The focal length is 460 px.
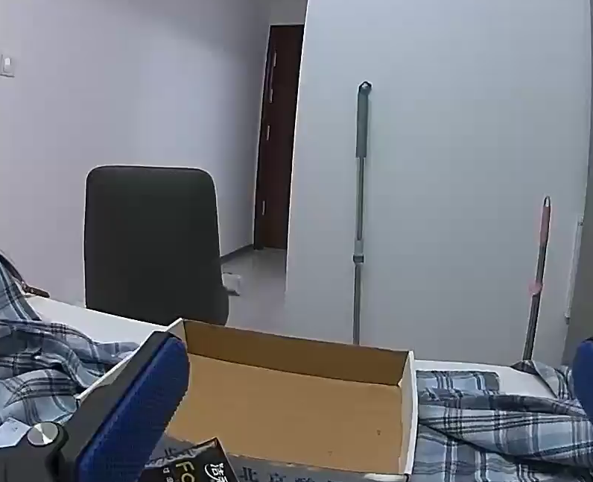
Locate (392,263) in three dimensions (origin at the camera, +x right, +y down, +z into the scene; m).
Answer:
(0.308, 0.072, 1.448)

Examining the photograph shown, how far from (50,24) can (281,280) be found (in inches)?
96.16

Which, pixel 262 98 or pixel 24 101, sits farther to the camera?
pixel 262 98

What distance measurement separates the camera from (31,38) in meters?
1.67

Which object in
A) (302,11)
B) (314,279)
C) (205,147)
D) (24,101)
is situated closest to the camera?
(314,279)

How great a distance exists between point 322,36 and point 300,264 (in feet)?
2.52

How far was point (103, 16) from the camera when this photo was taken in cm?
208.4

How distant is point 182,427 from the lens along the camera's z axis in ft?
1.15

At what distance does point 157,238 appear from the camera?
115.3 centimetres

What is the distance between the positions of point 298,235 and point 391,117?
492mm

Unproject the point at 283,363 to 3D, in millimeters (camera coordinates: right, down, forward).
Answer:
(-16, 123, 453)

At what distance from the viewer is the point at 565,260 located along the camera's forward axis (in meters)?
1.27

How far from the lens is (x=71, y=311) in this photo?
0.58m

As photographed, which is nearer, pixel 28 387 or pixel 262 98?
pixel 28 387

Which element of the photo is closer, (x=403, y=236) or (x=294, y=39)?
(x=403, y=236)

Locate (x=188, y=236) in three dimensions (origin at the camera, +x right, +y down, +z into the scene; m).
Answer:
(-0.285, -0.008, 1.187)

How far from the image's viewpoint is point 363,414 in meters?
0.38

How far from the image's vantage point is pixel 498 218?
1.32m

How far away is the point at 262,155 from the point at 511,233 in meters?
3.31

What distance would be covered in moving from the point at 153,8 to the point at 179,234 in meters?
1.99

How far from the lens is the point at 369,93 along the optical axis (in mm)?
1393

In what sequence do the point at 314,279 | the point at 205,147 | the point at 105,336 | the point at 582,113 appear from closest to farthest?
the point at 105,336, the point at 582,113, the point at 314,279, the point at 205,147

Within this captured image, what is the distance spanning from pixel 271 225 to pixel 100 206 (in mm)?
3346
